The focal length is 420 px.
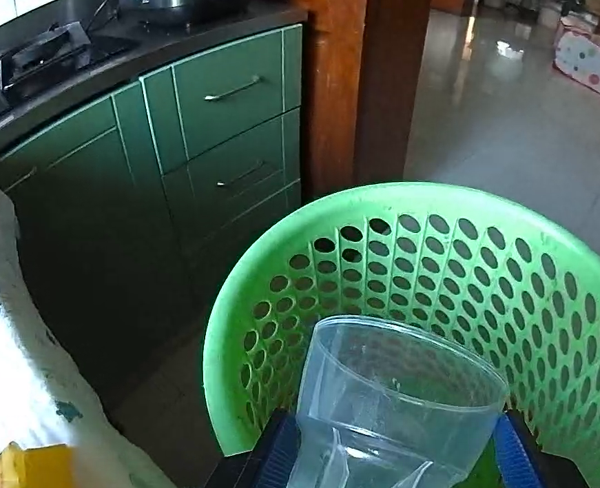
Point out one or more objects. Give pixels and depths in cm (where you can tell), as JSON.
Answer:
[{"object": "wooden door post", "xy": [386, 24], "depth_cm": 85.8}, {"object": "green perforated basket", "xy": [599, 307], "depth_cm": 23.5}, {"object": "clear plastic cup", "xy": [392, 417]}]

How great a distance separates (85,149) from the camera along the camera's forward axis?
0.65 metres

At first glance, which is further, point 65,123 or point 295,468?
point 65,123

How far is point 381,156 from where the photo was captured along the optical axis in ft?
3.73

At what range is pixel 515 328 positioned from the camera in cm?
31.7

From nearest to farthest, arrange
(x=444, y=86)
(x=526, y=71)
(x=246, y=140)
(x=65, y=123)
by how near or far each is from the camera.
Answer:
(x=65, y=123)
(x=246, y=140)
(x=444, y=86)
(x=526, y=71)

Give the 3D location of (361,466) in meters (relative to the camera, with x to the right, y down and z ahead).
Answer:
(0.014, 0.057, 0.099)

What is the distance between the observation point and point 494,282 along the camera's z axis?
31.8cm

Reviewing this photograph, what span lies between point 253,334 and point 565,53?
3.77 metres

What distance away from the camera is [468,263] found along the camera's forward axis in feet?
1.06

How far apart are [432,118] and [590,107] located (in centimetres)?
144.6

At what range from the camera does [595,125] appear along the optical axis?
218.2 centimetres

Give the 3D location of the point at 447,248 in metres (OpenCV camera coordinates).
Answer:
(0.115, 0.002, 0.321)

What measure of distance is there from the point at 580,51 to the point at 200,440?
3.69 m

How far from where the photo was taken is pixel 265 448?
0.09 meters

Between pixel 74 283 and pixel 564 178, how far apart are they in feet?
6.34

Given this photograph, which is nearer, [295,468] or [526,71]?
[295,468]

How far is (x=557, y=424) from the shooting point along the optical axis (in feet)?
0.85
